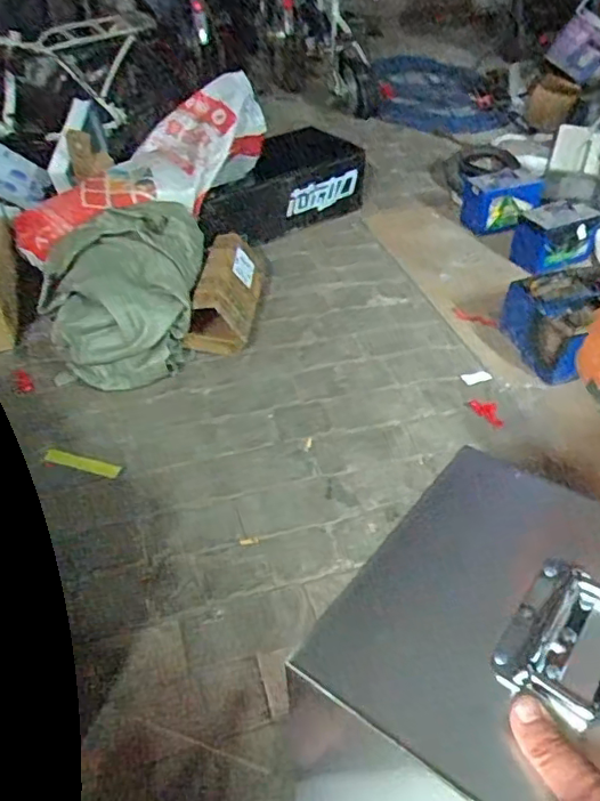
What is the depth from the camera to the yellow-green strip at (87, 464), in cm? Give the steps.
Edges: (44, 454), (120, 474)
Physical size parallel to the image plane: about 17.6 cm
Apparent size = sqrt((120 - 44)^2 + (474 - 454)^2) = 79 px
Focal length: about 640 px
Distance = focal length * physical size / apparent size = 640 * 17.6 / 79 = 142.6 cm
